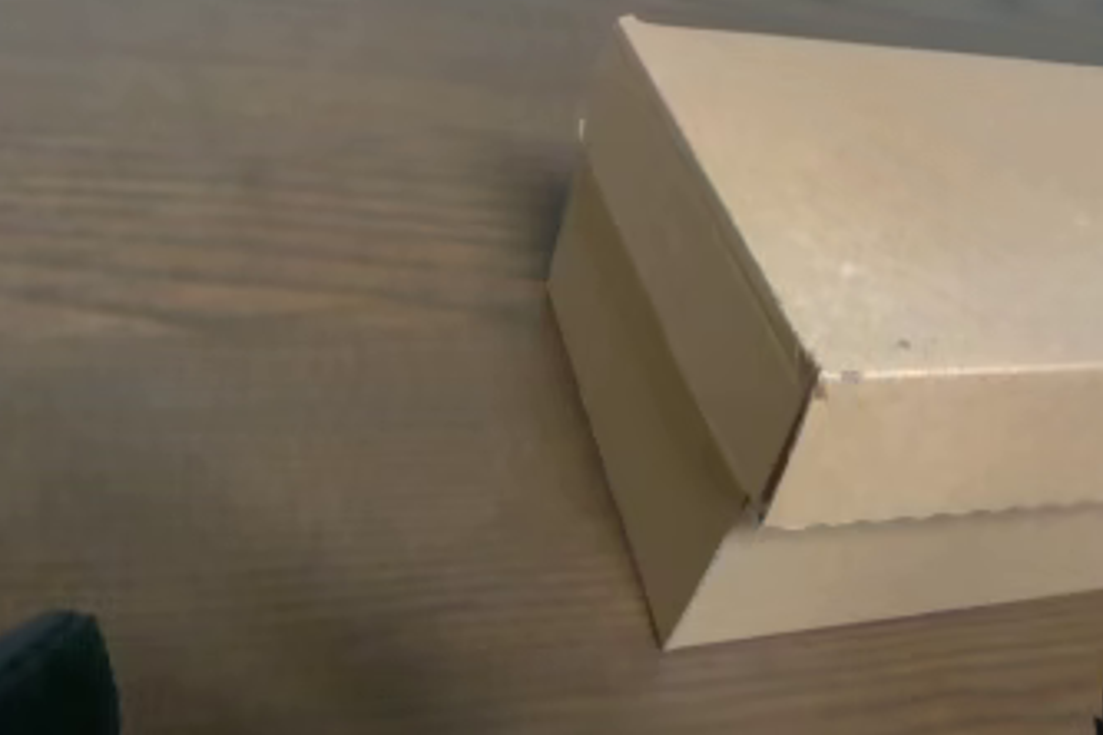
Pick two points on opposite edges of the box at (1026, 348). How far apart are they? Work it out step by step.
Physical size: about 15.6 cm
Edges: (986, 58), (1060, 589)
Apparent size = sqrt((1060 - 986)^2 + (589 - 58)^2) = 536 px
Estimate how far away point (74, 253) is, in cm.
31.9
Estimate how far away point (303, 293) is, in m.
0.329
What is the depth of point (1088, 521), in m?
0.272
